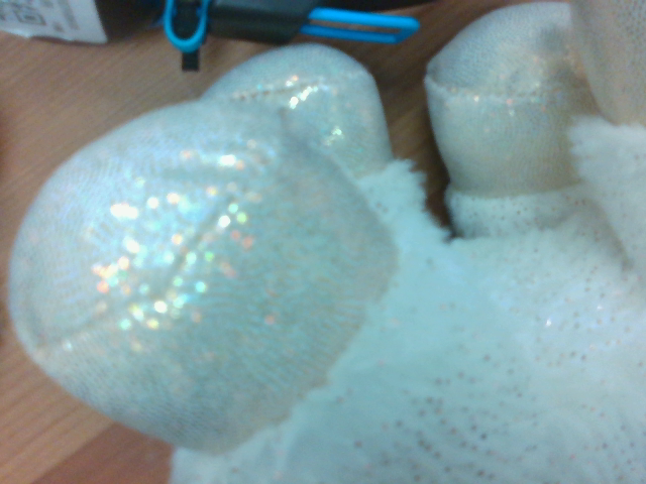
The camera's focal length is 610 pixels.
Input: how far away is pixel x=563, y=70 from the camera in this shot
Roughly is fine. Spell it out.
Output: ten centimetres
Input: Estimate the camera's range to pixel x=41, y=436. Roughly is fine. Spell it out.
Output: sixteen centimetres
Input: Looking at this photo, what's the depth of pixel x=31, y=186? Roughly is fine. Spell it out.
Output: fifteen centimetres
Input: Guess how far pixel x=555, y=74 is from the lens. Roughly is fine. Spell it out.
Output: eleven centimetres
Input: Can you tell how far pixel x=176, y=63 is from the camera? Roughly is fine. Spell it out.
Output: fourteen centimetres
